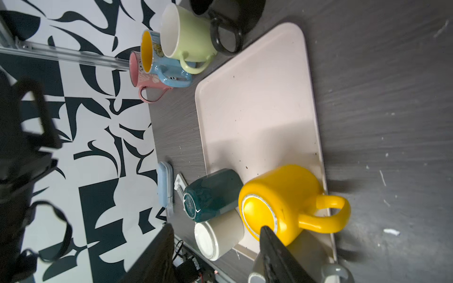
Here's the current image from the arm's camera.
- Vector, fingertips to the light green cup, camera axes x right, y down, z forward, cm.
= -5.4, -22.1, 19.6
